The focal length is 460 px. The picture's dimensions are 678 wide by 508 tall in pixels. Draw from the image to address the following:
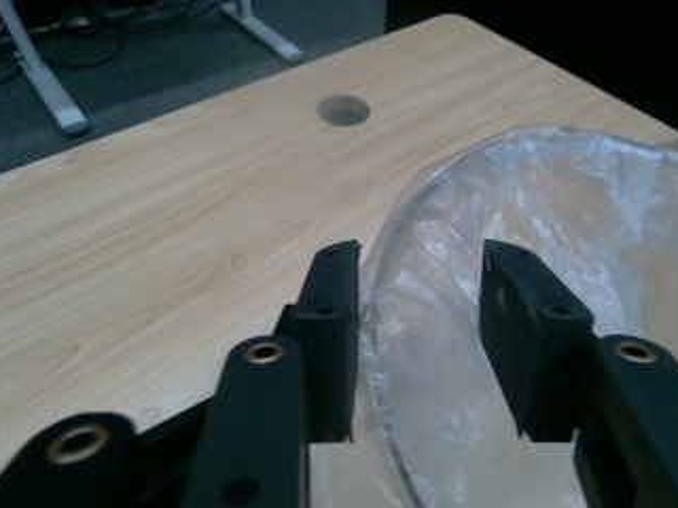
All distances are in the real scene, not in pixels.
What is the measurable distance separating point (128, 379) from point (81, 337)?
1.69 inches

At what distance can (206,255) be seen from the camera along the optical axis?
322 millimetres

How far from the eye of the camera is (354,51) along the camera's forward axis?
499 mm

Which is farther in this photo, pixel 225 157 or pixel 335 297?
pixel 225 157

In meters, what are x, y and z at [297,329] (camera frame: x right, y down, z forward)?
(-0.007, 0.012, 0.076)

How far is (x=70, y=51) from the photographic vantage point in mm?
1693

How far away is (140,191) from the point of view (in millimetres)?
358

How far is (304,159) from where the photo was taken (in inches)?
15.23

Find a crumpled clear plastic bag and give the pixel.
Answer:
(668, 231)

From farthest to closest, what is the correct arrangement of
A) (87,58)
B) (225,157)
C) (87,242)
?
(87,58) > (225,157) > (87,242)

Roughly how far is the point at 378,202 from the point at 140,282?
0.578 ft

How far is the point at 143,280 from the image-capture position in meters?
0.309

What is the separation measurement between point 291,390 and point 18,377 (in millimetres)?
271

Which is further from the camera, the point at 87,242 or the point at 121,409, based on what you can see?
the point at 87,242

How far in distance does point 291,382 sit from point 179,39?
1993mm

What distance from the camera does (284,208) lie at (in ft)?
1.151

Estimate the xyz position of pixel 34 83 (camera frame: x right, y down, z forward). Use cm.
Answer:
(-94.9, -53.5, 151.4)

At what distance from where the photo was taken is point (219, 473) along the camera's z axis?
5.0 cm
